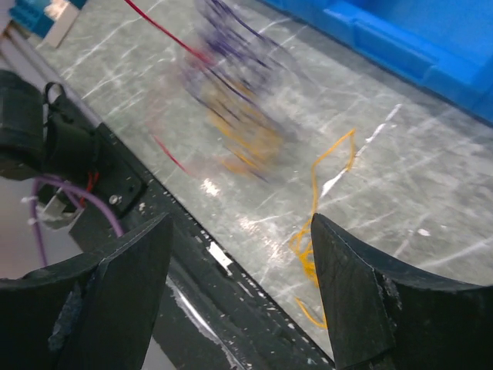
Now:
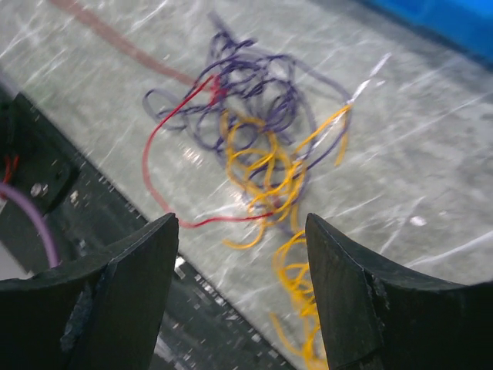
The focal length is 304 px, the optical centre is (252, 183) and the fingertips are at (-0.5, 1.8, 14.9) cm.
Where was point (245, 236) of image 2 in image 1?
[284, 241]
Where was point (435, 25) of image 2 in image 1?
[433, 86]
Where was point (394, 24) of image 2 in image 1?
[404, 83]
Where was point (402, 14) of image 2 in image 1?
[410, 77]
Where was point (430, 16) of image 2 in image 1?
[430, 80]
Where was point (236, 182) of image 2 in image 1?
[278, 198]
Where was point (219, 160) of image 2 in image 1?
[264, 180]
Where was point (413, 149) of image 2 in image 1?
[419, 176]
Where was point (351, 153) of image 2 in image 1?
[371, 178]
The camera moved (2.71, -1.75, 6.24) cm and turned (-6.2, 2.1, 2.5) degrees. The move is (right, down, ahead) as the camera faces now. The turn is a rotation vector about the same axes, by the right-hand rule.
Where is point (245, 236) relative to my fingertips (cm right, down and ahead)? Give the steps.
Same point in image 1: (284, 241)
Lens distortion: small
Corrected for the turn = (284, 241) rotated by (6.2, -2.1, -2.5) degrees = (274, 206)
Disparity in y = 206 - 236 = -30 px
Pixels from centre = 206 - 183 = 23 px
Depth = (focal length * move down - pixels from centre * move ahead) / disparity = (304 * (-1.75) - 23 * 6.24) / (-30) = (-532 - 143.52) / (-30) = -675.52 / (-30) = 22.5 cm
Right of the camera = (x - centre x) * depth / focal length = (245 - 252) * 22.5 / 304 = -0.5 cm
Down from the camera = (y - centre y) * depth / focal length = (236 - 183) * 22.5 / 304 = 3.9 cm
From the fingertips = (right, down, depth) - fingertips = (-0.5, 3.9, 22.5) - (-0.5, 1.8, 14.9) = (0.0, 2.1, 7.6) cm
Between the fingers? no
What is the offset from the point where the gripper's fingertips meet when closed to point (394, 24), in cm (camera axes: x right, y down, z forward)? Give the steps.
Same point in image 1: (404, 83)
Lens distortion: small
Corrected for the turn = (404, 83) rotated by (6.2, -2.1, -2.5) degrees = (391, 41)
Disparity in y = 41 - 24 = 17 px
Pixels from centre = 41 - 183 = -142 px
Depth = (focal length * move down - pixels from centre * move ahead) / disparity = (304 * (-1.75) - (-142) * 6.24) / 17 = (-532 - (-886.08)) / 17 = 354.08 / 17 = 20.8 cm
Right of the camera ~ 9.9 cm
Down from the camera ~ -11.0 cm
From the fingertips = (right, down, depth) - fingertips = (9.9, -11.0, 20.8) - (-0.5, 1.8, 14.9) = (10.4, -12.8, 5.9) cm
Between the fingers? no
